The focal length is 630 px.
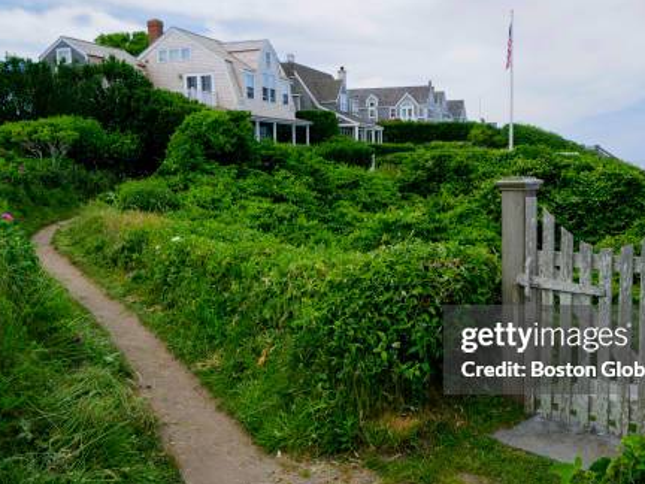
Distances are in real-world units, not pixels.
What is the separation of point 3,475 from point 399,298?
2745mm

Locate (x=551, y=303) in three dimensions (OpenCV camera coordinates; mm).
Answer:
(1731, 468, 4679)

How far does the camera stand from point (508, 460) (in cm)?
426

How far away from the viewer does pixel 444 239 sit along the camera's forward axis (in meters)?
8.01

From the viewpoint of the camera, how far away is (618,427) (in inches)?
172

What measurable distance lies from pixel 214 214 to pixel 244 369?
7.05 meters

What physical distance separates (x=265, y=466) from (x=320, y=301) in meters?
1.37

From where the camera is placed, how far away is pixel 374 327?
4.70m

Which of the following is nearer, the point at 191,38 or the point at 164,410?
the point at 164,410

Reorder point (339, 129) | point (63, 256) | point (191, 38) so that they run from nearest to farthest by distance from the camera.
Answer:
point (63, 256) < point (191, 38) < point (339, 129)

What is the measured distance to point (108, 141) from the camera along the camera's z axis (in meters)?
22.6

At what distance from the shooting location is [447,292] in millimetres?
4825

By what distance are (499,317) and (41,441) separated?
336 centimetres

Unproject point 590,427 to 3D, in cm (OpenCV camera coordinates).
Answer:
(198, 137, 455)

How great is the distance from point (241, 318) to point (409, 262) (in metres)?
2.25

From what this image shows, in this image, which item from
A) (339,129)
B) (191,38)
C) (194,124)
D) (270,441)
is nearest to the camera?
(270,441)

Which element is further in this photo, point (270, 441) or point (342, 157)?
point (342, 157)

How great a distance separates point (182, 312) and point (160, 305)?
0.82 m

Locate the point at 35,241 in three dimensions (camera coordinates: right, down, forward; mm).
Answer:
(-5801, -13, 13197)

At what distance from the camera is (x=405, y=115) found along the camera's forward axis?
2666 inches

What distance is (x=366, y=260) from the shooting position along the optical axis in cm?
515

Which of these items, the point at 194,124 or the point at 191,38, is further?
the point at 191,38

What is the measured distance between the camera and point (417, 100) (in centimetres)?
6783
